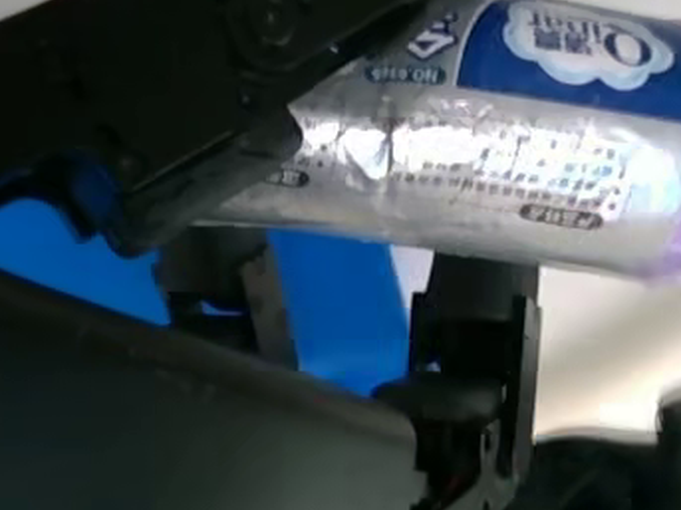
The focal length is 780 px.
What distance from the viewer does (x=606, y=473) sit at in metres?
0.318

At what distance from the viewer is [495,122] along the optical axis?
0.103 metres

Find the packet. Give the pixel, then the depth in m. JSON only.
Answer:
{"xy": [544, 143], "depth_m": 0.104}

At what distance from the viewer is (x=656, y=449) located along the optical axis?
31.6cm

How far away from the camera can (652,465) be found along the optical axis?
0.313 meters

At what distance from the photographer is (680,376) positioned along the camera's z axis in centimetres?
45.4

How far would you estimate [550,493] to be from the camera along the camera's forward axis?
1.065ft

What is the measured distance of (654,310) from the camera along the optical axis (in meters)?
0.377
